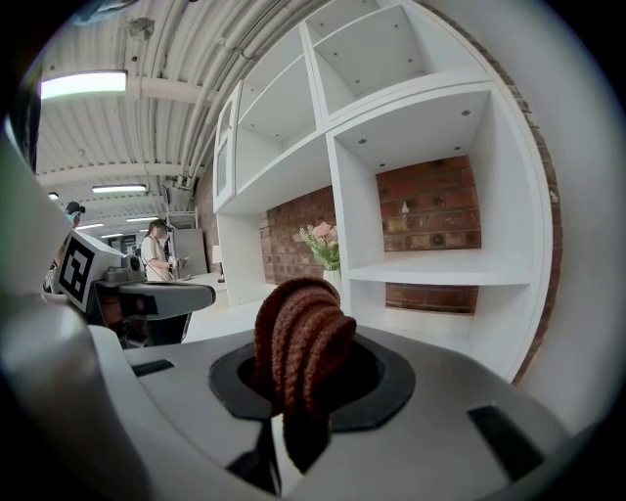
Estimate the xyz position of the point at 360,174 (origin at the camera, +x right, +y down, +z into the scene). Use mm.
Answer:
(100, -160, 290)

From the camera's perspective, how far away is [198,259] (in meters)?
2.299

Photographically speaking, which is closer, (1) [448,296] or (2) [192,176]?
(1) [448,296]

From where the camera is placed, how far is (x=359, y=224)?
0.270 meters

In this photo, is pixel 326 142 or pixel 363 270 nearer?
pixel 363 270

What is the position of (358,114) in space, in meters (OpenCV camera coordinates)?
(0.071, -0.214, 0.182)

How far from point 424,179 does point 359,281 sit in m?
0.384

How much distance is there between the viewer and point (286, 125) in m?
0.539

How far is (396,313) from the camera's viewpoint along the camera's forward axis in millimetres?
402

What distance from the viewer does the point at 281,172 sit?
1.238 ft

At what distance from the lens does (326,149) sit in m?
0.284

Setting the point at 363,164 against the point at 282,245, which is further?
the point at 282,245

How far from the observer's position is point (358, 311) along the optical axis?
25.9 centimetres

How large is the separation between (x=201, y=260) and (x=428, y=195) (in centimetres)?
314.5

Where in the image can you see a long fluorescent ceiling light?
(82, 84)

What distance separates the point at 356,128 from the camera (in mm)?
197

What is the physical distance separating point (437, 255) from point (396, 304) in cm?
27.9

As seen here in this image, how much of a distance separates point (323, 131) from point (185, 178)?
385.9cm
